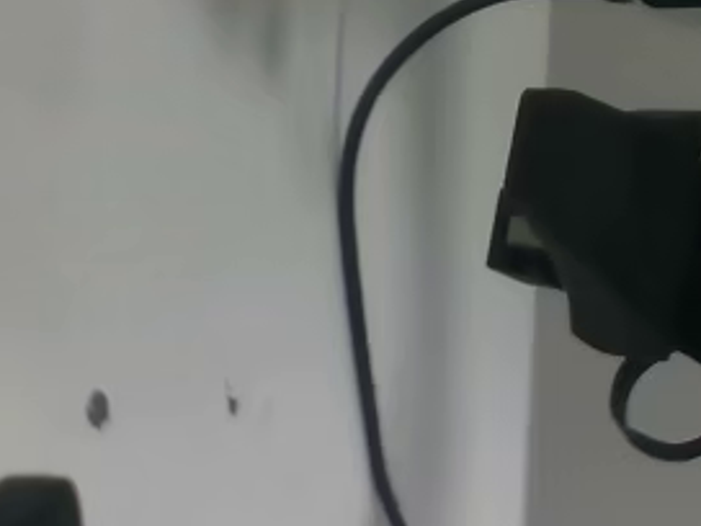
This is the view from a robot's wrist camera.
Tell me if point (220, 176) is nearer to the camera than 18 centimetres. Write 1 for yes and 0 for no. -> 0
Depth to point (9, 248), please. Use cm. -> 29.1 centimetres, roughly.
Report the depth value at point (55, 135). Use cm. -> Maybe 30.5 centimetres.
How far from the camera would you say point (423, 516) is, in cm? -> It's about 65.4 centimetres away.
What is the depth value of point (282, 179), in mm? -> Approximately 445 millimetres.
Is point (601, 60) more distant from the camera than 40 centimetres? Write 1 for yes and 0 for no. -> 1
